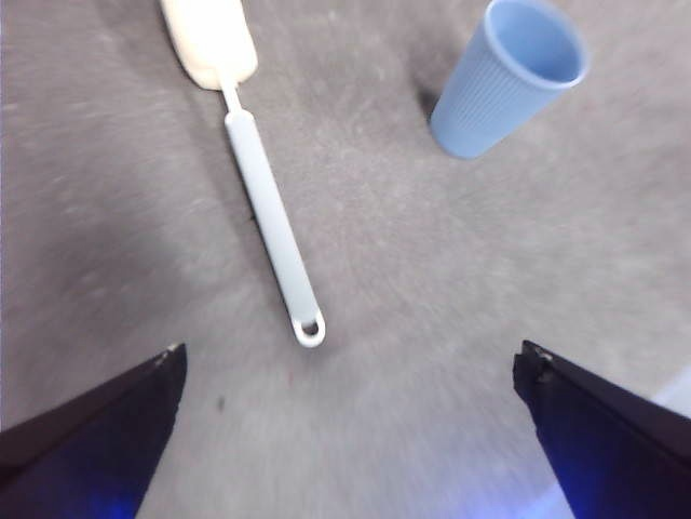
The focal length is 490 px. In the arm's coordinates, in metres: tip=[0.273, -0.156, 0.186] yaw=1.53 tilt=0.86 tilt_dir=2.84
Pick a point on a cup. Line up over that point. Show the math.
Cup: at (524, 56)
Spot straight below the gripper: (266, 437)
Error right in the image ≈ 0.174 m
Error up in the image ≈ 0.283 m
Image right, in the arm's axes = (cos(yaw), sin(yaw)) = (cos(1.53), sin(1.53)) = (0.041, 0.999)
Image up, in the arm's axes = (-sin(yaw), cos(yaw)) = (-0.999, 0.041)
Move = error right × image right + error up × image up = 0.174 × (0.041, 0.999) + 0.283 × (-0.999, 0.041) = (-0.276, 0.185) m
Goal = tip + move = (0.273, -0.156) + (-0.276, 0.185) = (-0.003, 0.029) m
Length of the move = √((-0.276)² + 0.185²) = 0.332 m
Lined up to begin with (within 0.02 m)? 0.332 ≥ 0.02, so no
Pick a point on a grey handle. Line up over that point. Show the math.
Grey handle: at (262, 189)
Spot straight below the gripper: (266, 437)
Error right in the image ≈ -0.017 m
Error up in the image ≈ 0.151 m
Image right, in the arm's axes = (cos(yaw), sin(yaw)) = (cos(1.53), sin(1.53)) = (0.041, 0.999)
Image up, in the arm's axes = (-sin(yaw), cos(yaw)) = (-0.999, 0.041)
Move = error right × image right + error up × image up = -0.017 × (0.041, 0.999) + 0.151 × (-0.999, 0.041) = (-0.152, -0.011) m
Goal = tip + move = (0.273, -0.156) + (-0.152, -0.011) = (0.121, -0.167) m
Length of the move = √((-0.152)² + (-0.011)²) = 0.152 m
Lined up to begin with (within 0.02 m)? 0.152 ≥ 0.02, so no
